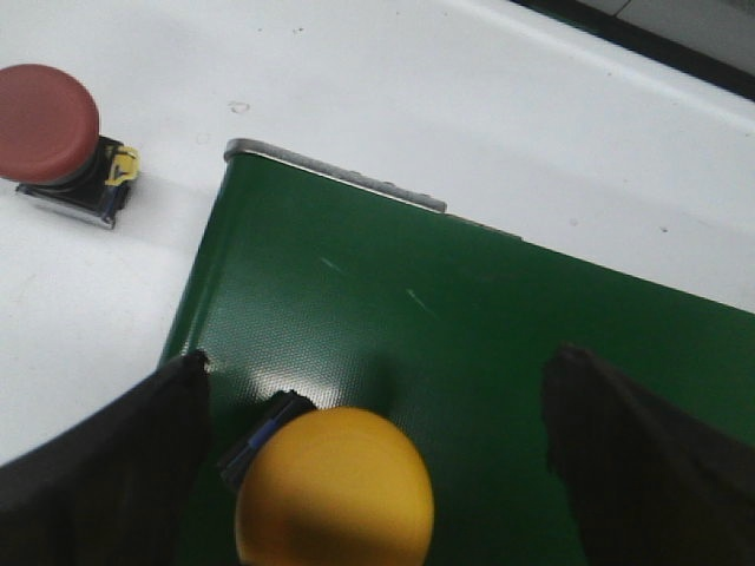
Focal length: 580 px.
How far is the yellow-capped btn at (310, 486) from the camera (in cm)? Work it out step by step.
Physical span ≈ 3.7 cm
Opposite edges: (242, 486), (431, 486)
Apparent span = 431 - 242 = 189 px
Distance = focal length · physical span / apparent span = 580 · 3.7 / 189 = 11.4 cm
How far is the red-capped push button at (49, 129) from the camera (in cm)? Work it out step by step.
Physical span ≈ 3.6 cm
Opposite edges: (49, 67), (49, 183)
Apparent span = 183 - 67 = 116 px
Distance = focal length · physical span / apparent span = 580 · 3.6 / 116 = 18.0 cm
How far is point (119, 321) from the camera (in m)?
0.240
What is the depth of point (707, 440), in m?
0.078
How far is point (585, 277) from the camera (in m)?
0.220
